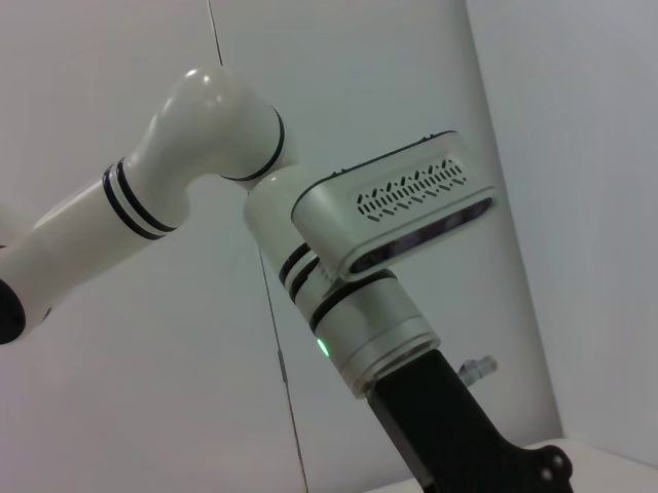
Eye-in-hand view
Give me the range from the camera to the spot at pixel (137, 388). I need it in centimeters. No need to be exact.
roughly 80cm
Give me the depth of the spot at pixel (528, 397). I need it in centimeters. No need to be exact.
roughly 88cm
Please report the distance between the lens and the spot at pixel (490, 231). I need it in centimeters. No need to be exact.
roughly 89cm
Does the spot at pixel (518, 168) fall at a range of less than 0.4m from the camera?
no
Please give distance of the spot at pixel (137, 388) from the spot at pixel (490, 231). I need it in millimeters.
roughly 523mm
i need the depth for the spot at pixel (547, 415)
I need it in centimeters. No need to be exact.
roughly 89cm
